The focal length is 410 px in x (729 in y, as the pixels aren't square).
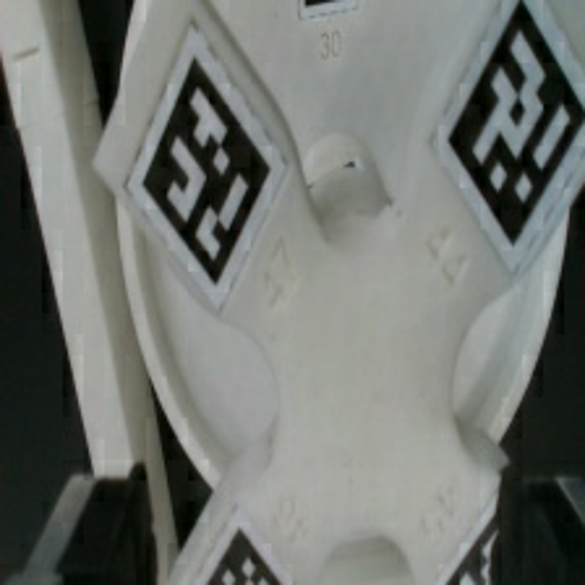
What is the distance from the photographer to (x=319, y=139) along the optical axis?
0.19m

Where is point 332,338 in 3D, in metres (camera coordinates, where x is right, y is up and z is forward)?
(0.008, -0.006, 0.092)

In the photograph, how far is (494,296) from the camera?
8.9cm

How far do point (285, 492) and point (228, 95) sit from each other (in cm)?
5.4

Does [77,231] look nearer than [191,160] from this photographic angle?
No

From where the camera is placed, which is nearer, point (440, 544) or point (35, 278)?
point (440, 544)

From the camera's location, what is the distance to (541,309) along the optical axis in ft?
0.63

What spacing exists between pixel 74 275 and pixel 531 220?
0.18 m

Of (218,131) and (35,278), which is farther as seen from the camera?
(35,278)

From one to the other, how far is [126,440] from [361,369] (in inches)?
5.75

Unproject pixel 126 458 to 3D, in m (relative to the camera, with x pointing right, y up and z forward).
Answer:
(-0.082, -0.046, 0.200)

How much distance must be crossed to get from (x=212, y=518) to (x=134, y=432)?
0.12 meters

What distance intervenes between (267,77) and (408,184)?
115 mm

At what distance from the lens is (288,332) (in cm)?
9.2

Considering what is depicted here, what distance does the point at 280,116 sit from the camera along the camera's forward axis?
0.289 ft

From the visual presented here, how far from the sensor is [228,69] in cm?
8.3

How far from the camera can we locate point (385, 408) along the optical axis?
95 mm

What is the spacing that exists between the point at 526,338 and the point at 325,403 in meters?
0.14

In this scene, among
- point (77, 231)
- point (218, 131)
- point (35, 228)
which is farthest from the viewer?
point (35, 228)

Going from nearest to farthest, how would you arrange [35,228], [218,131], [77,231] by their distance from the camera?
[218,131], [77,231], [35,228]

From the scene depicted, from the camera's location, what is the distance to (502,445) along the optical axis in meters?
0.23

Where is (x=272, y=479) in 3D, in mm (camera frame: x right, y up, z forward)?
(-6, -26, 100)

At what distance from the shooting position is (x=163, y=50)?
0.08 metres
